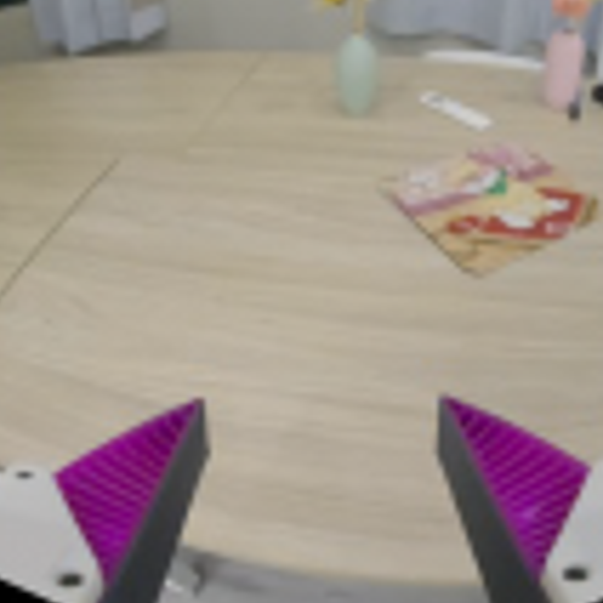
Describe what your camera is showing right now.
Your two open gripper fingers reach over a light wooden surface, with a colourful printed piece on the right and green and pink vases towards the back.
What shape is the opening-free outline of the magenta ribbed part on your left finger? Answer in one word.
triangle
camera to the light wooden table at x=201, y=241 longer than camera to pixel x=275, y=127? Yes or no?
no
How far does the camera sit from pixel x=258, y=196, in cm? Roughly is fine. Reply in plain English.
Close to 63 cm.
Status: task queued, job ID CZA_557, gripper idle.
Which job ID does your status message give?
CZA_557
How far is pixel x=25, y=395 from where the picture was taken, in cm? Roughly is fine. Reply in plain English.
The camera is 42 cm from pixel x=25, y=395.
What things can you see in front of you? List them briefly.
table, two vases with flowers, colourful mat, white strip, gripper fingers
